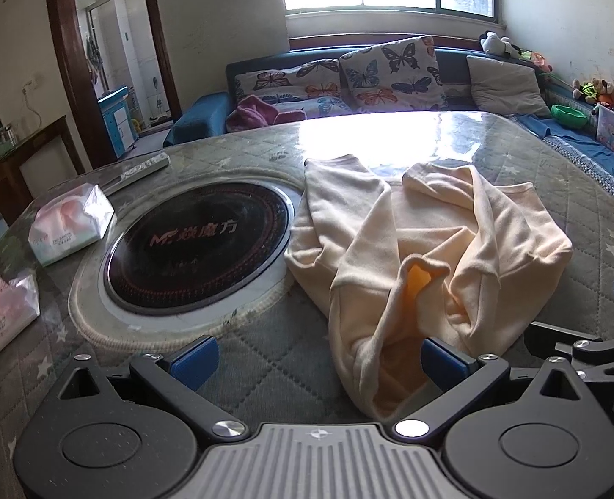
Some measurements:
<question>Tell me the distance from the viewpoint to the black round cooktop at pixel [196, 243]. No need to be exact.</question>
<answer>About 34 cm from the camera.</answer>
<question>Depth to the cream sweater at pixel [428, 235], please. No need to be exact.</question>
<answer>27 cm or so.</answer>
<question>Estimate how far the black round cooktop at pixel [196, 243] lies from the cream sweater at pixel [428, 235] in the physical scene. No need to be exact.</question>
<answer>Estimated: 25 cm.</answer>
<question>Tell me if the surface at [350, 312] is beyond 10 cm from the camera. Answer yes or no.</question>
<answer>yes</answer>
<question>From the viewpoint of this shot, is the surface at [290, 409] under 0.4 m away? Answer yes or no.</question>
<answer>yes</answer>
